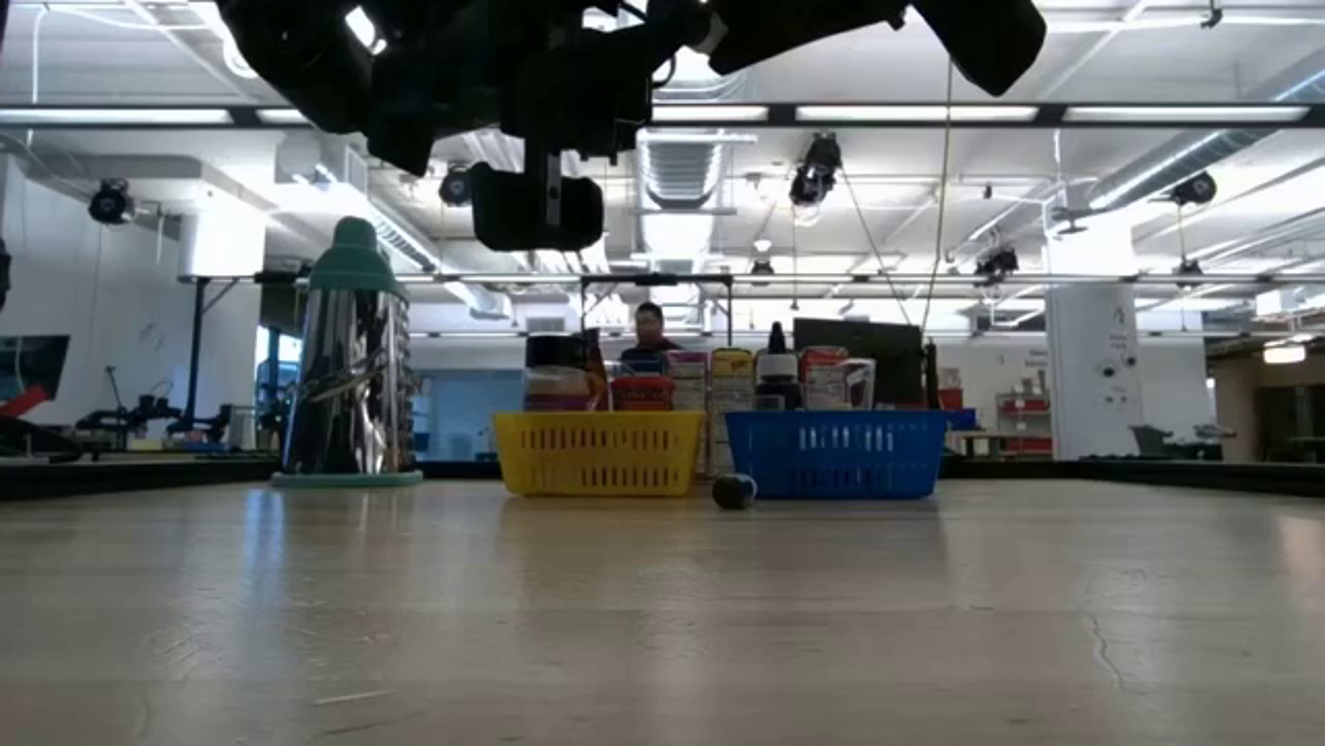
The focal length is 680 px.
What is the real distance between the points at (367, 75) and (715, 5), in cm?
21.5
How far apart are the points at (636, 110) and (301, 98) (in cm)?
18.5
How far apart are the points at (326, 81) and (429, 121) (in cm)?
5.8
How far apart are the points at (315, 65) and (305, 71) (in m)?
0.006
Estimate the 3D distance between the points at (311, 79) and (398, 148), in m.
0.053
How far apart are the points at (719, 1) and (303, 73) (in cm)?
22.7
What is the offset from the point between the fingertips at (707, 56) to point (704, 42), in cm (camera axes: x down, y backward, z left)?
-0.7, -0.2, 0.1
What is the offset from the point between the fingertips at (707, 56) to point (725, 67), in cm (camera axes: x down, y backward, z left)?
0.8, 0.7, -0.8
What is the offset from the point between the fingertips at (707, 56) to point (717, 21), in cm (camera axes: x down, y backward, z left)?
-1.3, 0.5, -0.4
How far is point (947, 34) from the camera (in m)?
0.212
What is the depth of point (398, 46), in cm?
35.8
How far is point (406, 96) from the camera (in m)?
0.359
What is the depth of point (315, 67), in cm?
36.0
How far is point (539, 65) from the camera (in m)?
0.286
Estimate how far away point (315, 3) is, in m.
0.351
